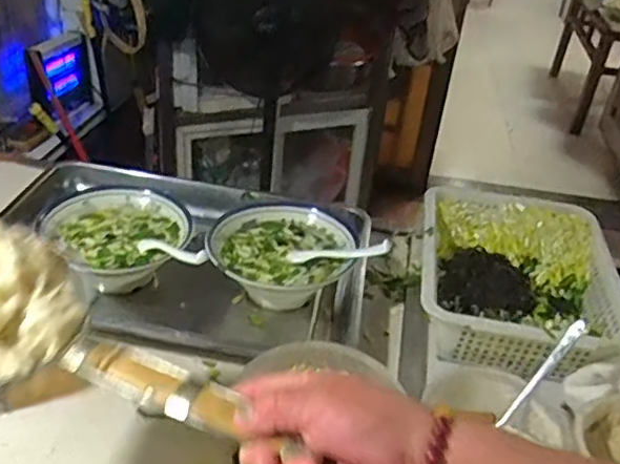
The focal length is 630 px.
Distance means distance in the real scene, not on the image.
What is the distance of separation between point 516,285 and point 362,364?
1.140 ft

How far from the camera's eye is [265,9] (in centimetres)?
210.4

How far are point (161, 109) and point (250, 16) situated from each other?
0.471m

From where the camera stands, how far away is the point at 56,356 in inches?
17.00

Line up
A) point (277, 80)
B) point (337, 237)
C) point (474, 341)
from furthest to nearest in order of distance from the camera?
point (277, 80) → point (337, 237) → point (474, 341)

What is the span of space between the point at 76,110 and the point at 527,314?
1769 millimetres

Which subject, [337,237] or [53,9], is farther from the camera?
[53,9]

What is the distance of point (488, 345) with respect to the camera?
76.3 centimetres

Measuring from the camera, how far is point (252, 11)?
6.768 ft

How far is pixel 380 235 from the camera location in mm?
1058

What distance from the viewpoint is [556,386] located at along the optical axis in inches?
30.63

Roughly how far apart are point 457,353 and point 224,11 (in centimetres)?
153.4

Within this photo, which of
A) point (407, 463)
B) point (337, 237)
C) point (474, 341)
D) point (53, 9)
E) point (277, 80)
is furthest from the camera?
point (277, 80)

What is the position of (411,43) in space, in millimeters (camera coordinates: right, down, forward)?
(412, -769, 2623)

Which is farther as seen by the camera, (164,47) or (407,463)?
(164,47)

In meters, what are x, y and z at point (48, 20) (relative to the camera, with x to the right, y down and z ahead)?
(-0.855, -0.693, 2.051)

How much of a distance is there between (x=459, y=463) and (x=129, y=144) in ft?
7.263

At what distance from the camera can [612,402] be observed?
0.675 meters

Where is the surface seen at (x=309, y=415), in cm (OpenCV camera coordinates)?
(0.0, 10.5, 35.9)

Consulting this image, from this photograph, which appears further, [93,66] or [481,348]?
[93,66]

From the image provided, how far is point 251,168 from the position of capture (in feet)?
9.143

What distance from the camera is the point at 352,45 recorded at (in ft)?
8.462

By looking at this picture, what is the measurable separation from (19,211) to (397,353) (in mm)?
594
